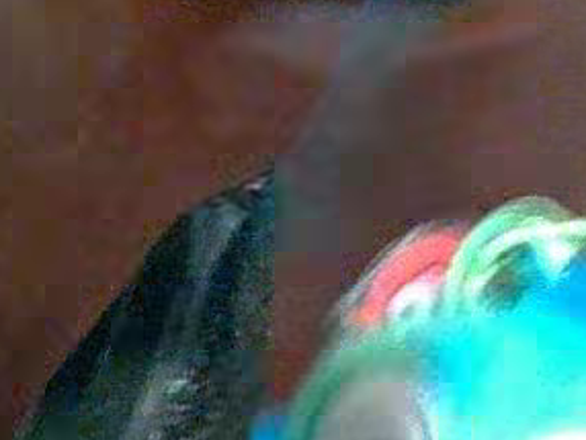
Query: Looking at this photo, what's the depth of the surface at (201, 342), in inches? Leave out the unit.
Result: 3.3
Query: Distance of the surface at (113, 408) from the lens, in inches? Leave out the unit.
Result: 3.1
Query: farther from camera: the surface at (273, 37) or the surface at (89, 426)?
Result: surface at (273, 37)
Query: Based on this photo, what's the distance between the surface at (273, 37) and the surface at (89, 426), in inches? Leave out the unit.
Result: 6.5
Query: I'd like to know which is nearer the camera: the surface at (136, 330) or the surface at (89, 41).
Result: surface at (136, 330)
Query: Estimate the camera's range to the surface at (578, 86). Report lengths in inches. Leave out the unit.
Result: 7.1
